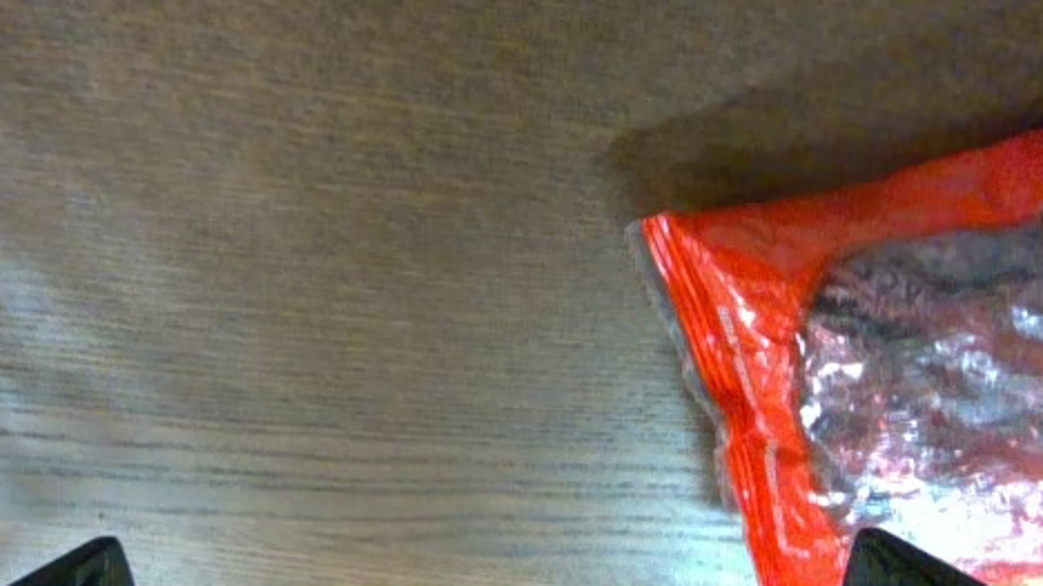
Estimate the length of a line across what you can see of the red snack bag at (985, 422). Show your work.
True size ≈ 9.2 cm
Opposite edges: (921, 165), (1024, 576)
Size in pixels = √((1024 − 921)² + (576 − 165)²) = 424 px
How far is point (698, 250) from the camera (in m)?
0.142
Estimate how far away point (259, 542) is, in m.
0.198
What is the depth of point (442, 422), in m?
0.181
